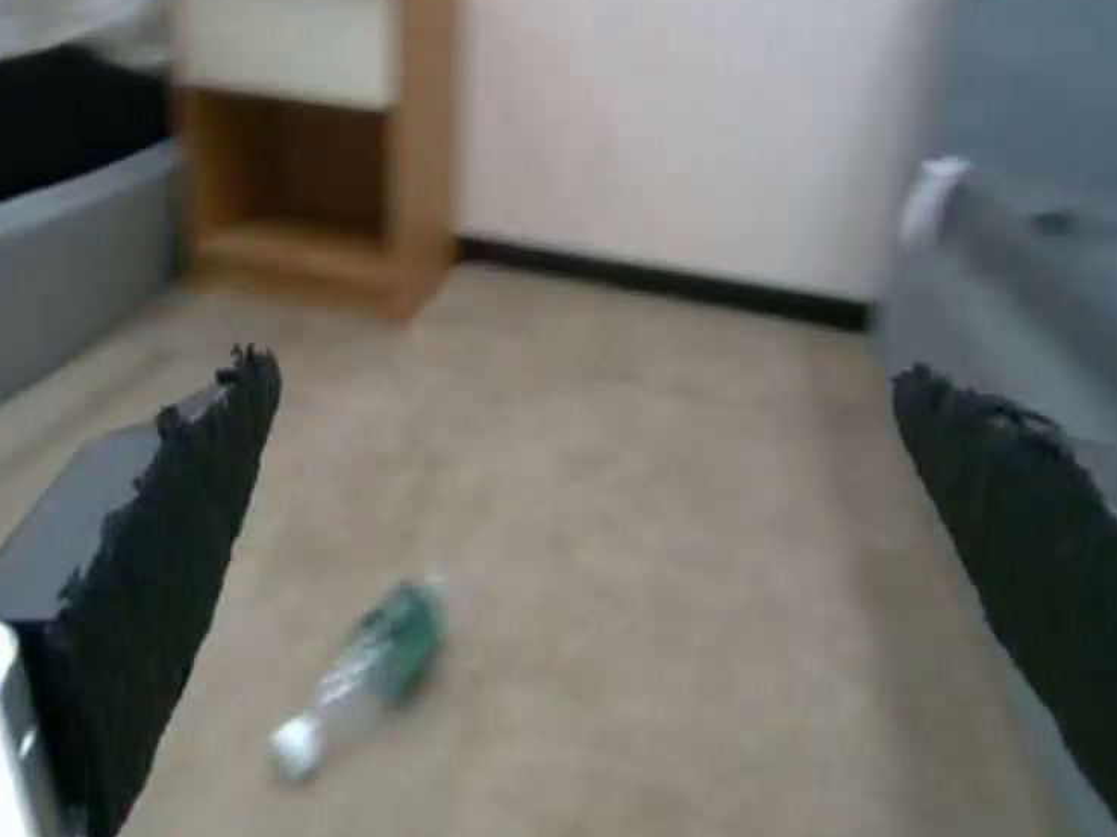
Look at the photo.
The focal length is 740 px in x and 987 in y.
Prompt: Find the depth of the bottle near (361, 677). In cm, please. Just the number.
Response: 59.4

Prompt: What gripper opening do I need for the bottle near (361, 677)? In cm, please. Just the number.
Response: 6.2

